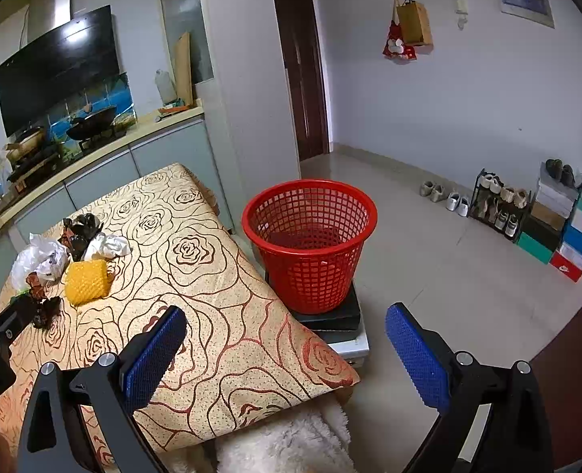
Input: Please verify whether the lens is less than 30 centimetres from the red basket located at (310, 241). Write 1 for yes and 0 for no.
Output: 0
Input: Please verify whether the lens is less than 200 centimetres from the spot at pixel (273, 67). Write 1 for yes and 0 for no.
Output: 1
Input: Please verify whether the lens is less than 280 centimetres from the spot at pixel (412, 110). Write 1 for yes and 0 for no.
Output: 1
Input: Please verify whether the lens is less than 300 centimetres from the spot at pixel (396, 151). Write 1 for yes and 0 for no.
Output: 1
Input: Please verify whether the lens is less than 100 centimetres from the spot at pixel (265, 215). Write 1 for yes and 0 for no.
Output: 1
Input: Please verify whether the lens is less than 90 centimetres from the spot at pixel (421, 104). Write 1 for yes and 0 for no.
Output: 0
